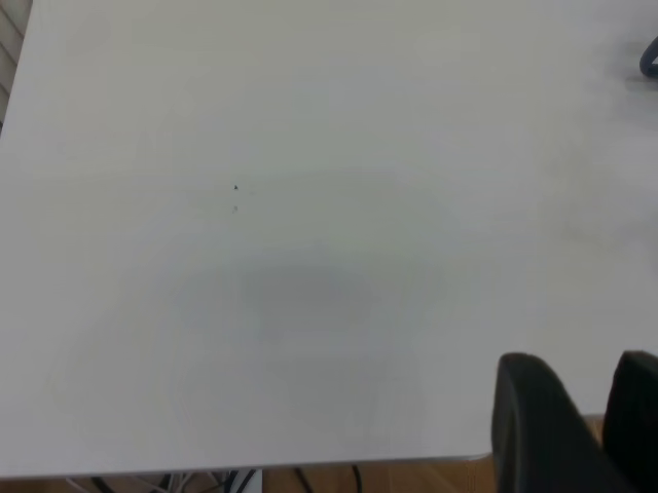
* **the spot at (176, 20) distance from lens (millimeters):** 621
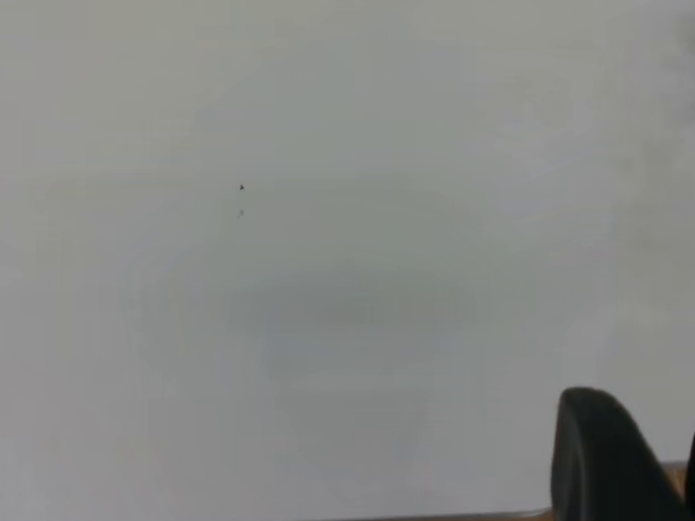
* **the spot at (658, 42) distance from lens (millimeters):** 585
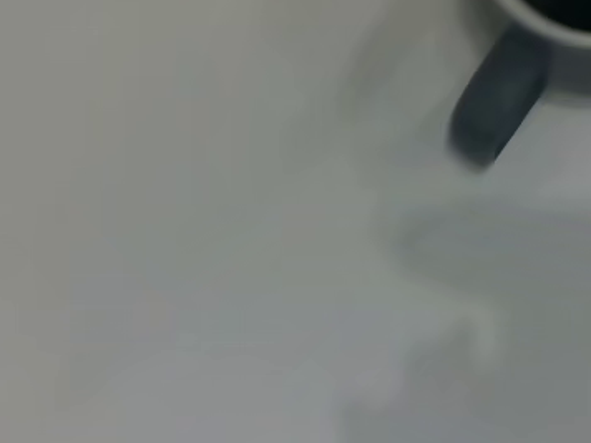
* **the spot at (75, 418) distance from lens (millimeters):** 402
